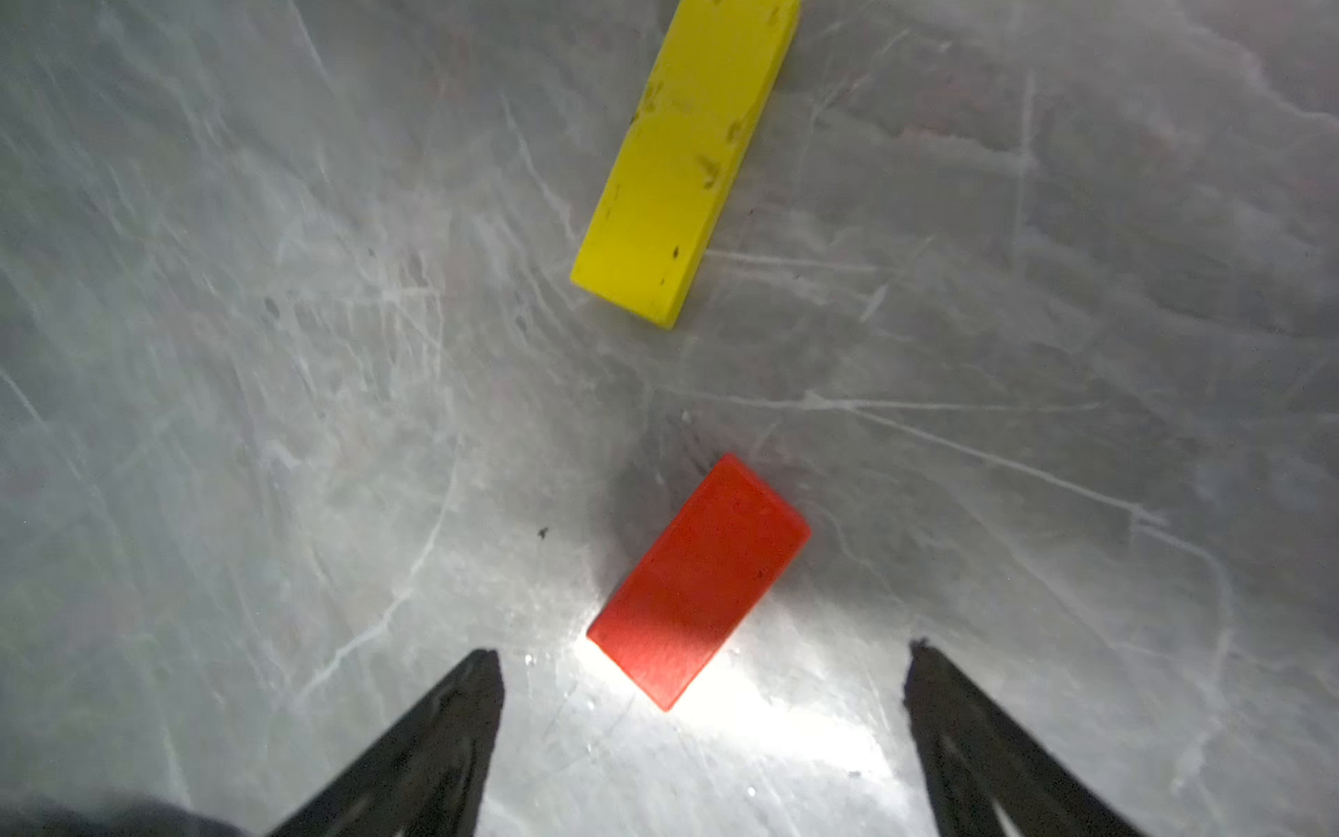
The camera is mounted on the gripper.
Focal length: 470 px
The width of the short red block is 0.029 m.
The z-distance from the camera to the short red block is 0.121 m.
In real life, the short red block is about 0.059 m long.
From the yellow plank at (684, 155) to the short red block at (699, 581) it is 0.103 m.
